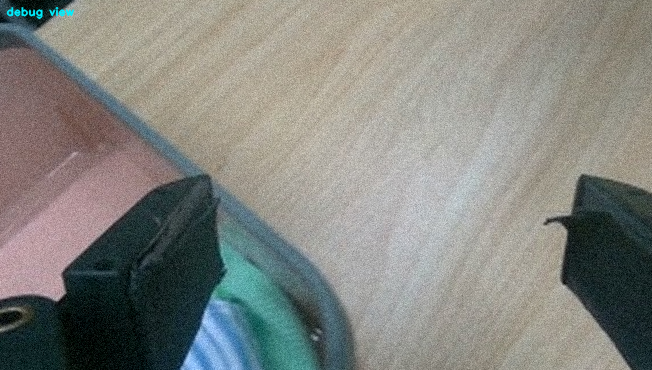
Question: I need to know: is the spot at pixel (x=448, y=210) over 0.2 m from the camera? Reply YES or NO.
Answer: YES

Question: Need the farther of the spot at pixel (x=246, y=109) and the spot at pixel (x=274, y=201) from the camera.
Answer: spot at pixel (x=246, y=109)

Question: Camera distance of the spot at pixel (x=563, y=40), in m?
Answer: 0.27

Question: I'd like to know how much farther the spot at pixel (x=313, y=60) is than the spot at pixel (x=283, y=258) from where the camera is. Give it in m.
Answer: 0.16

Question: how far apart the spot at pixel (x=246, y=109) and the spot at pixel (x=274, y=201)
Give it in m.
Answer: 0.07

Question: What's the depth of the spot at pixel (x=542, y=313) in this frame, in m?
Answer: 0.20

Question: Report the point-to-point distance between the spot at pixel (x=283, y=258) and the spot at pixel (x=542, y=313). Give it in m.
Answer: 0.12

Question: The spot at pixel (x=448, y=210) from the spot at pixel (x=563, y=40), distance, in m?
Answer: 0.12

